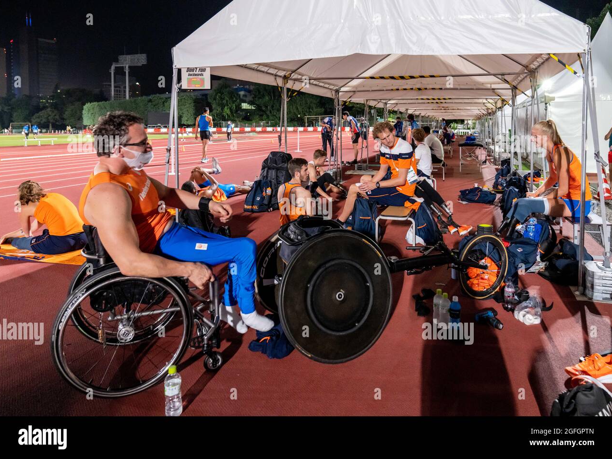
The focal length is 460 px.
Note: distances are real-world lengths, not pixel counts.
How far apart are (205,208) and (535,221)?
4105 millimetres

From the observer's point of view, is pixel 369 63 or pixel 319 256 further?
pixel 369 63

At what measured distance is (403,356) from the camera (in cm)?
339

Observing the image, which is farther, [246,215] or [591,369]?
[246,215]

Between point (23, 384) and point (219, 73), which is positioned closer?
point (23, 384)

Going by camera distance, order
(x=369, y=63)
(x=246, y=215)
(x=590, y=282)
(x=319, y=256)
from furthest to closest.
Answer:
(x=369, y=63) > (x=246, y=215) > (x=590, y=282) > (x=319, y=256)

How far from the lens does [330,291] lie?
2.76 m

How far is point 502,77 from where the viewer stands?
1053 centimetres

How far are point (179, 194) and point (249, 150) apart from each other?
932 inches

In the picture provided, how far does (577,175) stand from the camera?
508 centimetres

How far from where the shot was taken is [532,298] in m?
4.23

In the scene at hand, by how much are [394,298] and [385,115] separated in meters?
17.6

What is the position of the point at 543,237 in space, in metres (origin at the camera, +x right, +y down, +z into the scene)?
(2.82, 0.09, 5.52)

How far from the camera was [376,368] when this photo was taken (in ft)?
10.5

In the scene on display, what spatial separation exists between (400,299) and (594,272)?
182cm

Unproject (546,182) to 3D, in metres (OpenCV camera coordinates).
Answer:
(3.12, -0.61, 6.03)

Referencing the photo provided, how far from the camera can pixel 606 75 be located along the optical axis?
539 inches

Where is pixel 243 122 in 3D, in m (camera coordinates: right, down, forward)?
(-9.03, -15.46, 67.32)

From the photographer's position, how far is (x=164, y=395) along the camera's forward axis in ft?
9.49

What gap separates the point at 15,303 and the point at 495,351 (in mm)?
4242

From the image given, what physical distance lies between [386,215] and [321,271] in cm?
282

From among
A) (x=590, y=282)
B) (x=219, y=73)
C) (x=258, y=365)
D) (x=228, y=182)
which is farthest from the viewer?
(x=228, y=182)

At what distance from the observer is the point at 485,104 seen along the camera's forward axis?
2081 centimetres
